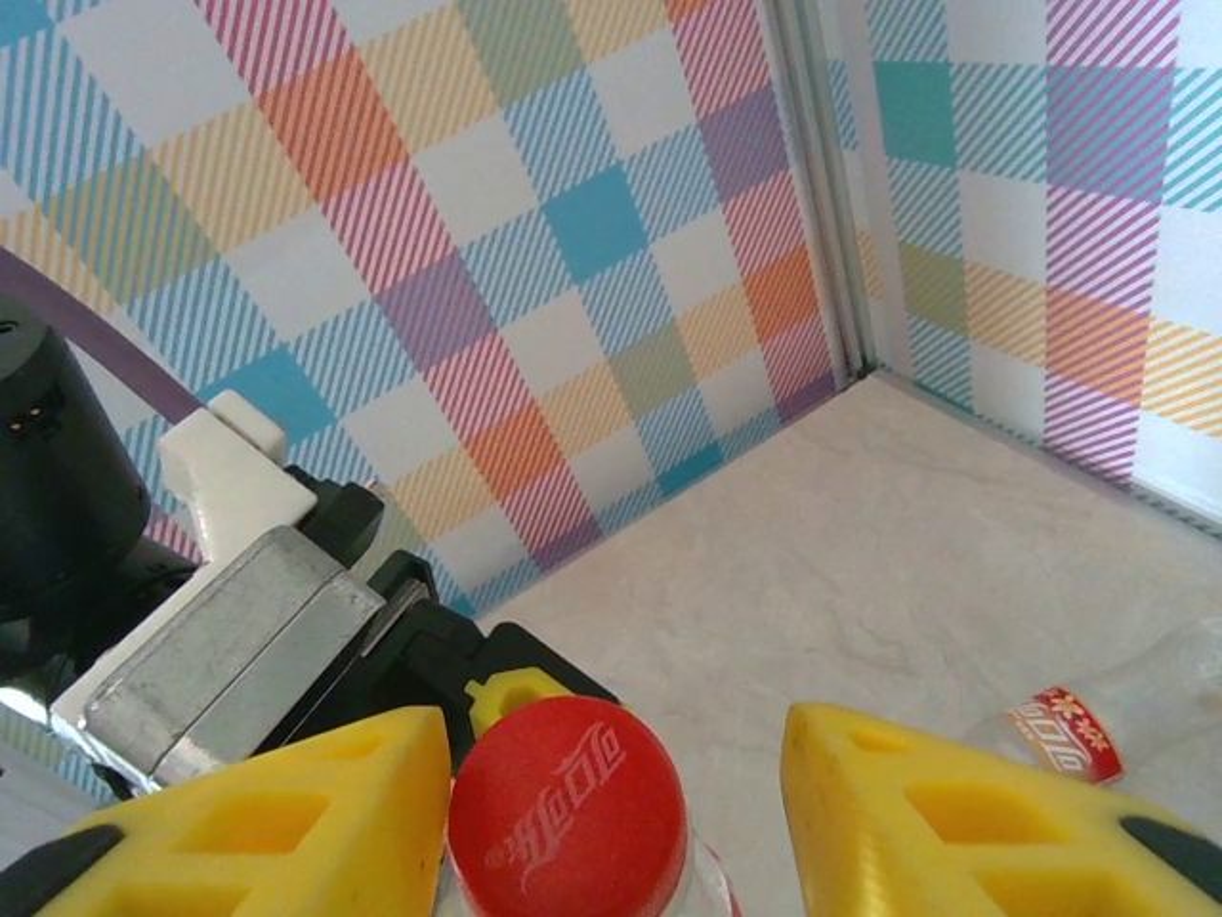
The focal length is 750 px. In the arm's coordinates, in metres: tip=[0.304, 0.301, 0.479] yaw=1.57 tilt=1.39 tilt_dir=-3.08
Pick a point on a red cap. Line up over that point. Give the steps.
Red cap: at (564, 801)
Spot straight below the gripper: (614, 744)
Gap right in the image ≈ -0.006 m
Gap up in the image ≈ -0.007 m
Image right, in the arm's axes = (cos(yaw), sin(yaw)) = (cos(1.57), sin(1.57)) = (0.001, 1.000)
Image up, in the arm's axes = (-sin(yaw), cos(yaw)) = (-1.000, 0.001)
Move = gap right · image right + gap up · image up = -0.006 · (0.001, 1.000) + (-0.007) · (-1.000, 0.001) = (0.007, -0.006) m
New position = tip + move = (0.304, 0.301) + (0.007, -0.006) = (0.311, 0.295) m
Distance to move = √(0.007² + (-0.006)²) = 0.009 m
Lined up before the move (within 0.02 m)? 0.009 < 0.02, so yes
